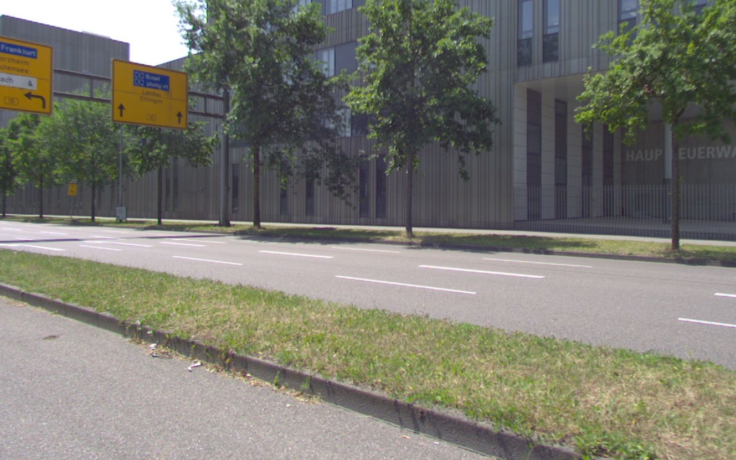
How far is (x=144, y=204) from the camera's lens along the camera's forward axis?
50.6 metres

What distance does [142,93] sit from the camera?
89.2 ft

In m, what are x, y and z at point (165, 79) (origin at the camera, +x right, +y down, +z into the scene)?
(-10.39, -7.52, 28.07)

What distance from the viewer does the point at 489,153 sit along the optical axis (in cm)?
2763

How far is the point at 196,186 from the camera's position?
45.0 metres

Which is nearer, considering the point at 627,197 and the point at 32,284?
the point at 32,284

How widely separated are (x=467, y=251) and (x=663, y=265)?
646cm

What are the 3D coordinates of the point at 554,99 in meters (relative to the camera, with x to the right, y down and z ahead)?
(10.44, -7.11, 30.32)

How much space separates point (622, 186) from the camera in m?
40.6

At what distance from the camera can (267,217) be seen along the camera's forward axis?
129 ft

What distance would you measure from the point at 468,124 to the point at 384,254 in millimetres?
8717

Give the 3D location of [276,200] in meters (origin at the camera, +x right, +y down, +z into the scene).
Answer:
(-6.33, -2.00, 38.53)

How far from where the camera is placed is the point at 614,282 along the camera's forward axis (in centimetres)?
1065

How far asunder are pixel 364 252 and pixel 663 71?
34.6ft

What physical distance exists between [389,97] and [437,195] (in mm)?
8791

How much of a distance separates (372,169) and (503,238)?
38.5ft

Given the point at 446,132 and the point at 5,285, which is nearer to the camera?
the point at 5,285

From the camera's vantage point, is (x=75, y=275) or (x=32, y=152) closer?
(x=75, y=275)

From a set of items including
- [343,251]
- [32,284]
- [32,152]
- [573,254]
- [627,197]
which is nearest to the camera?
[32,284]

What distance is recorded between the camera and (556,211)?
25520mm

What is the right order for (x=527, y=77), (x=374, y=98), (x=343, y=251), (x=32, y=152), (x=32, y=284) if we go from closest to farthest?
1. (x=32, y=284)
2. (x=343, y=251)
3. (x=374, y=98)
4. (x=527, y=77)
5. (x=32, y=152)

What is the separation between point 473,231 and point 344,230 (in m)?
6.84

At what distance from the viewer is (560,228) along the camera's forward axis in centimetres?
2555
